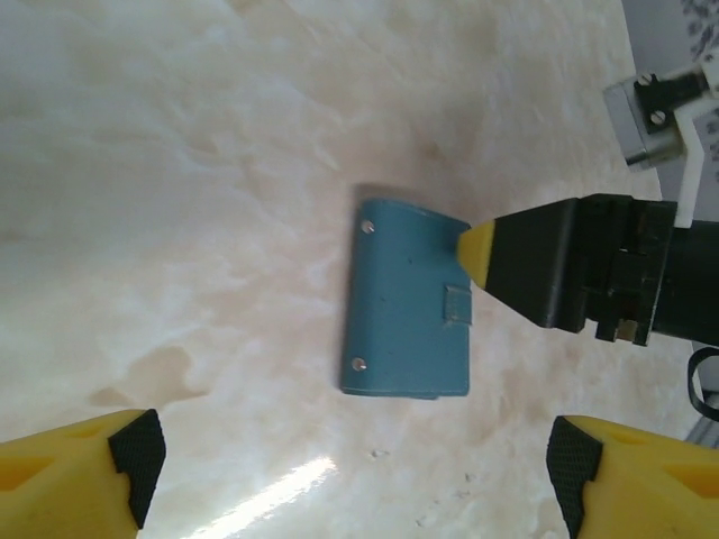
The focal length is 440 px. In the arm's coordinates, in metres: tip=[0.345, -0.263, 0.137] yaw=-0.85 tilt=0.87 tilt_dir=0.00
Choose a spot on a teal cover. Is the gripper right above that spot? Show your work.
Teal cover: pixel (410, 294)
Spot straight below the gripper: (182, 387)
Gap right in the picture ≈ 0.110 m
Gap up in the picture ≈ 0.045 m
Picture right, in the arm's axes = (cos(yaw), sin(yaw)) = (cos(-0.85), sin(-0.85)) = (0.660, -0.751)
Picture up, in the arm's axes = (-sin(yaw), cos(yaw)) = (0.751, 0.660)
Move = gap right × picture right + gap up × picture up = 0.110 × (0.660, -0.751) + 0.045 × (0.751, 0.660) = (0.106, -0.053) m
Goal = tip + move = (0.345, -0.263) + (0.106, -0.053) = (0.451, -0.316) m
Length of the move = √(0.106² + (-0.053)²) = 0.119 m
Lined up (within 0.02 m)? 0.119 ≥ 0.02, so no
